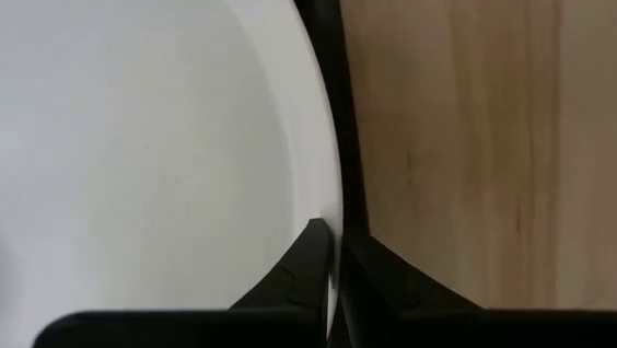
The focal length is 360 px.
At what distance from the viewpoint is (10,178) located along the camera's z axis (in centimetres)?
13.9

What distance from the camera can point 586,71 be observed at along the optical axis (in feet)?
0.420

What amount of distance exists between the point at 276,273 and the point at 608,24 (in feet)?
0.466

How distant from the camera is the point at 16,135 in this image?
135 millimetres

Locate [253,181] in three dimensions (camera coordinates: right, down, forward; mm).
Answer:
(-20, 3, 130)

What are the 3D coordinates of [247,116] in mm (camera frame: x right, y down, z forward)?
(-22, -20, 125)

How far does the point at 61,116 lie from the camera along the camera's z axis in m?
0.134

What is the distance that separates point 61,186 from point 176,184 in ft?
0.160

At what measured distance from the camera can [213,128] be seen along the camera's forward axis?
0.128m

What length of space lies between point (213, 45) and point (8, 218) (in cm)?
11.3

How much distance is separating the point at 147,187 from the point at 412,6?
0.394 feet

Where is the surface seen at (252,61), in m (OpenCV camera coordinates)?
(-0.019, -0.038, 0.118)

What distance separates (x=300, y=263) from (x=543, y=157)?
0.113m

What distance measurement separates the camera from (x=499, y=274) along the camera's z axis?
150 millimetres

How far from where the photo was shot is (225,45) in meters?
0.119

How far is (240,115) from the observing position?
0.125m

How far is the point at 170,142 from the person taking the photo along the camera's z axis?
13.2cm

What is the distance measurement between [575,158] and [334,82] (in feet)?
0.318
